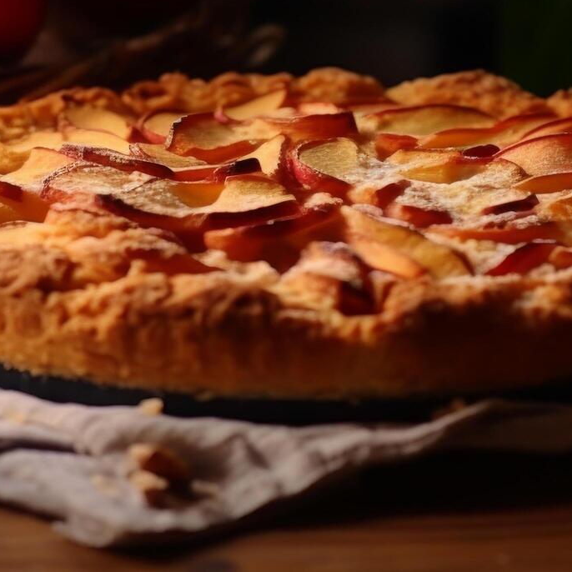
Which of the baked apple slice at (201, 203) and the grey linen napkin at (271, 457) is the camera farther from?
the baked apple slice
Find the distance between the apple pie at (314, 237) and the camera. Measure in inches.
28.4 in
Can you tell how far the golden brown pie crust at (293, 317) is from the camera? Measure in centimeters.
64.8 cm
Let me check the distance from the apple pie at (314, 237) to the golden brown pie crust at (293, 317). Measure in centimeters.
7.6 cm
